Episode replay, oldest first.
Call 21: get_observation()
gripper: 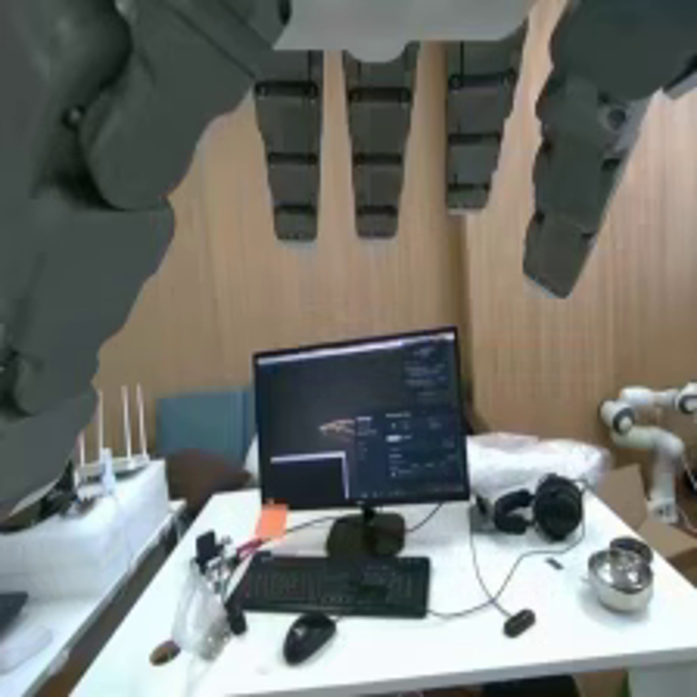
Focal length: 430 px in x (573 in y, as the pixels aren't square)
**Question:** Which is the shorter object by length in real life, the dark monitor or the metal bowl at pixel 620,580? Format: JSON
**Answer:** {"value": "metal bowl"}

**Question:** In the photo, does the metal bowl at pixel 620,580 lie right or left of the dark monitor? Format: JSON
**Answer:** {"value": "right"}

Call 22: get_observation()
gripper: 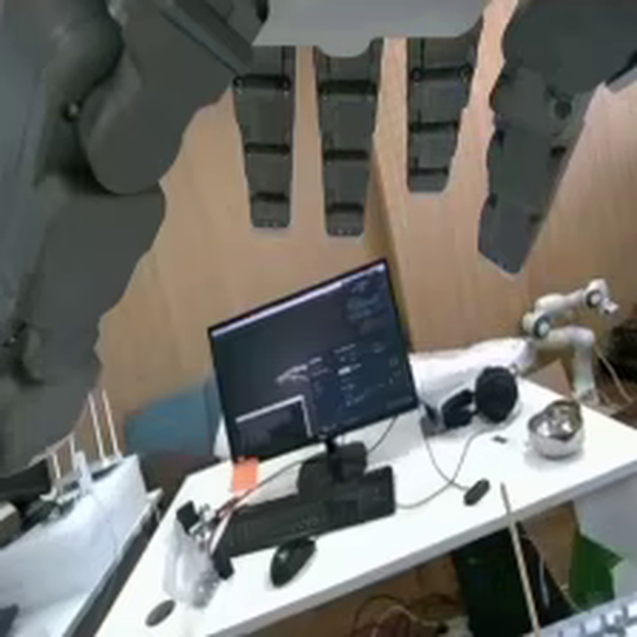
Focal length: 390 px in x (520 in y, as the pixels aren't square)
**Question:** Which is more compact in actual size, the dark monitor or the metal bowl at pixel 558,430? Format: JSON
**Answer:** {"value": "metal bowl"}

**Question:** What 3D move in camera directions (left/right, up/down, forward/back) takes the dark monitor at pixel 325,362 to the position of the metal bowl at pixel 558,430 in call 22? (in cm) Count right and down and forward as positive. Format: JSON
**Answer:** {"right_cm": 49.7, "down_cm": 8.7, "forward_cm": -26.7}

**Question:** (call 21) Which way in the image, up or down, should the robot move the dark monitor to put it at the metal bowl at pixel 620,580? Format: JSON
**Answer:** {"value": "down"}

